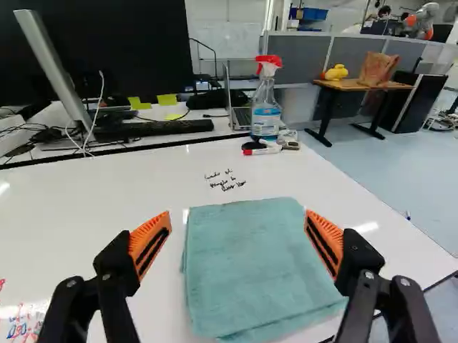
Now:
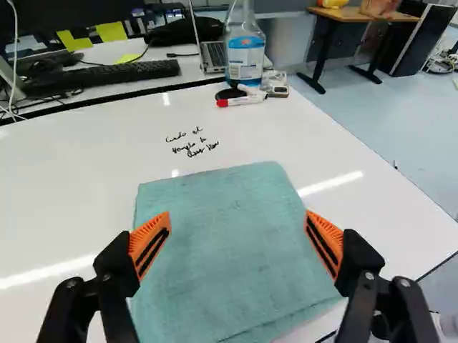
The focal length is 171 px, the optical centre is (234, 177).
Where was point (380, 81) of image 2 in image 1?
[383, 137]
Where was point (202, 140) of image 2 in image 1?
[232, 179]
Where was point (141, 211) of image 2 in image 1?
[189, 227]
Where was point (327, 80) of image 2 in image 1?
[332, 135]
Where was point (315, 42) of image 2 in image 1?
[320, 106]
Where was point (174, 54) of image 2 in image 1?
[209, 115]
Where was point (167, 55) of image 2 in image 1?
[204, 115]
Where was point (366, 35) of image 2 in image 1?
[365, 100]
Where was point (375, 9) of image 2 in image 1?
[371, 81]
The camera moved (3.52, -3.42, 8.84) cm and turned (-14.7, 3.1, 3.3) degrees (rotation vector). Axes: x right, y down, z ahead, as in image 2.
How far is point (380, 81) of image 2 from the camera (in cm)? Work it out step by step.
In image 1: (383, 137)
Lens distortion: small
Corrected for the turn = (383, 137) rotated by (14.7, -3.1, -3.3) degrees = (378, 81)
Shift in x = 378 - 380 = -2 px, too small to triangulate
Depth ~ 218.4 cm
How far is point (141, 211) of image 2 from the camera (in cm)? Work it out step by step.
In image 1: (189, 227)
Lens distortion: small
Corrected for the turn = (189, 227) rotated by (14.7, -3.1, -3.3) degrees = (183, 185)
Shift in x = 183 - 141 = 42 px
Pixels from centre = 183 - 234 = -51 px
Depth = (focal length * move right - pixels from centre * move ahead) / shift = (171 * 3.52 - (-51) * 8.84) / 42 = (601.92 - (-450.84)) / 42 = 1052.76 / 42 = 25.1 cm
